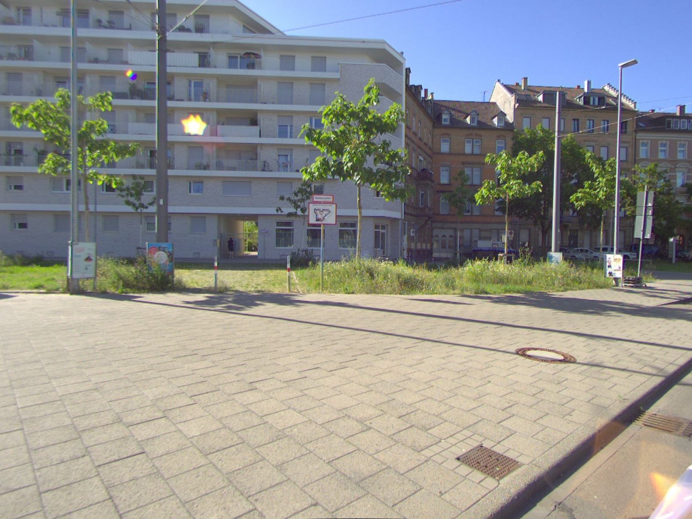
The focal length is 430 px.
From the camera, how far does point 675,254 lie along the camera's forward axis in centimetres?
4187

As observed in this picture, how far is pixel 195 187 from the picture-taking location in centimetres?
3721

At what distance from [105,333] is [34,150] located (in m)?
38.0

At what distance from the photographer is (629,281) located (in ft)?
56.1

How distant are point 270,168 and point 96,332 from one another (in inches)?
1245

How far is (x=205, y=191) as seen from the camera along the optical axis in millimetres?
36771

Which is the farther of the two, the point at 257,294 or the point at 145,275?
the point at 145,275

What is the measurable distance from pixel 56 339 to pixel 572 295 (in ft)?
40.4

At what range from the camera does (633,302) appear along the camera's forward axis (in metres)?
11.3

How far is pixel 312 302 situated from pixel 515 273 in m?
8.91

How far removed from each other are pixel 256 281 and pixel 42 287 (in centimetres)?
579

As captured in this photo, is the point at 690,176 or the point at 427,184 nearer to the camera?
the point at 427,184

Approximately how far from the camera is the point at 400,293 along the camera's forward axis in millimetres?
11457

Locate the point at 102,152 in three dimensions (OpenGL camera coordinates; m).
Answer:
(-7.46, 3.16, -13.36)

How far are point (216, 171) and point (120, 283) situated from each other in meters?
26.8

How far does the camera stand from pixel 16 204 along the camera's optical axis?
36.4 meters

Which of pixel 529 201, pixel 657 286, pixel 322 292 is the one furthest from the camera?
pixel 529 201

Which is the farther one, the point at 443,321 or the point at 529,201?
the point at 529,201

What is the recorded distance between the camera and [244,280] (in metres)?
14.6

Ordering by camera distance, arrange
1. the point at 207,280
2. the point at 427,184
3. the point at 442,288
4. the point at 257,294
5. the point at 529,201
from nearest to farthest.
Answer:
the point at 257,294
the point at 442,288
the point at 207,280
the point at 529,201
the point at 427,184

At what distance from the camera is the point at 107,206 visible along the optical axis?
120ft

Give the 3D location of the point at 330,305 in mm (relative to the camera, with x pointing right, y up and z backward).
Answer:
(-332, -955, -9183)

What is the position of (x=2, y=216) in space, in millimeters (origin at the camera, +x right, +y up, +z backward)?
(-28864, 3541, -36979)
